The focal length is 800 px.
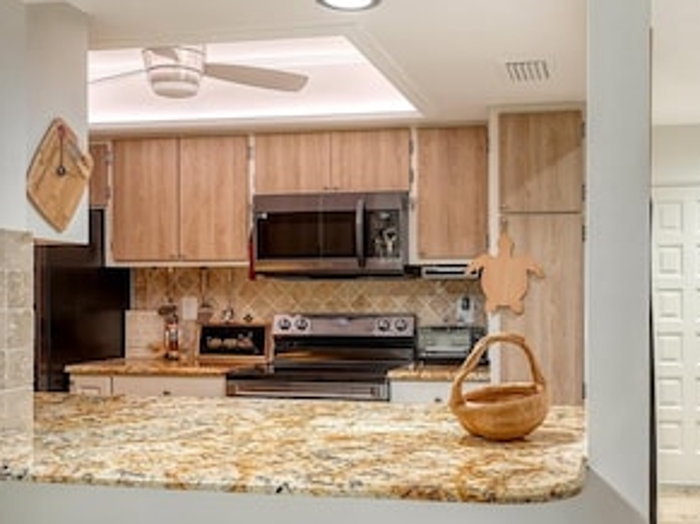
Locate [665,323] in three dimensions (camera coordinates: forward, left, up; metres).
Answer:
(4.99, -2.05, -0.40)

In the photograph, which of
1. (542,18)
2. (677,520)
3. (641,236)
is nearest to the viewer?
(641,236)

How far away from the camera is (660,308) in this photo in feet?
16.4

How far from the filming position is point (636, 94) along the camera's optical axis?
1.58m

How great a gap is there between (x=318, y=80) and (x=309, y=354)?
1487mm

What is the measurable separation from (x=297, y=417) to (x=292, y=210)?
2.23m

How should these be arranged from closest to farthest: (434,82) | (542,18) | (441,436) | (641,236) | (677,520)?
(641,236) < (441,436) < (542,18) < (434,82) < (677,520)

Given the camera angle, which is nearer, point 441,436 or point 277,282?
point 441,436

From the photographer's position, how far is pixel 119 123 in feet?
14.9

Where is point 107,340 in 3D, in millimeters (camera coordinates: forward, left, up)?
(4868, 1398, -464)

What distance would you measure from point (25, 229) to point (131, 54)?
2242 mm

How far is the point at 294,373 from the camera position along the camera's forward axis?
4093 mm

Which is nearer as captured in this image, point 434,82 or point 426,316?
point 434,82

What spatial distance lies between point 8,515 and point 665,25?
9.40 ft

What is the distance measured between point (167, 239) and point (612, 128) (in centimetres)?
341

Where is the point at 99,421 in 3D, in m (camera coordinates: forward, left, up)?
(2.14, 0.64, -0.42)

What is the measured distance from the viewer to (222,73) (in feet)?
10.3

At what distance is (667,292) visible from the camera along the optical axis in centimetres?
497

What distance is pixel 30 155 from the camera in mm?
2156

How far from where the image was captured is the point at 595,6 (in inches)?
63.0

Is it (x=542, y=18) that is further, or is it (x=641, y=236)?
(x=542, y=18)

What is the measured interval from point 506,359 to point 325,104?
1.62 m

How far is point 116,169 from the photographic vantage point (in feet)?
15.5
